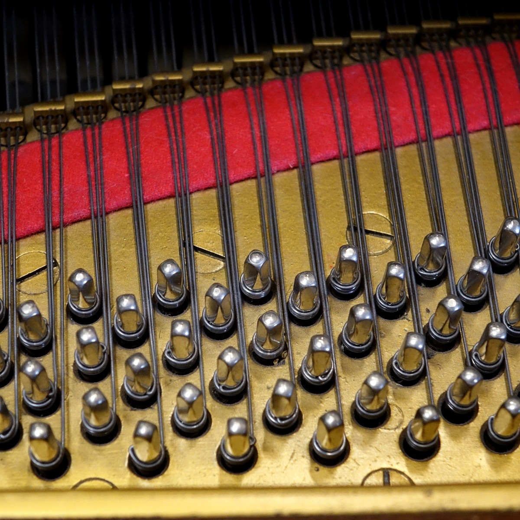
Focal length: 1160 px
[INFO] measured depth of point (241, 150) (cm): 52.0
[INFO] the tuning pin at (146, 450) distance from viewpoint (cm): 41.6
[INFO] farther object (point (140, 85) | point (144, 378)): point (140, 85)
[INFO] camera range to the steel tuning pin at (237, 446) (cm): 41.7
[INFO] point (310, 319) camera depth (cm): 46.1
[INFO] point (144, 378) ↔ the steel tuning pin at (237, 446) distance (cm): 4.4
